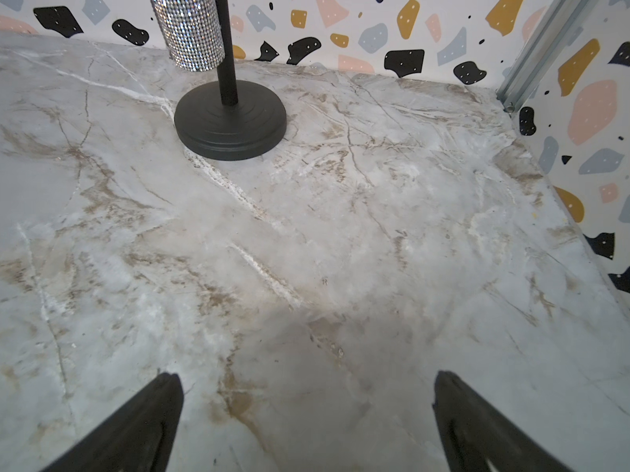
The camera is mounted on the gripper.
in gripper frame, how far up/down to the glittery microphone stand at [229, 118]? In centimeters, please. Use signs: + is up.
6.7
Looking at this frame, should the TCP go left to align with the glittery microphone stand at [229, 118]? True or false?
true
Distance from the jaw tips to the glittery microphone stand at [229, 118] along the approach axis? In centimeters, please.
21.0
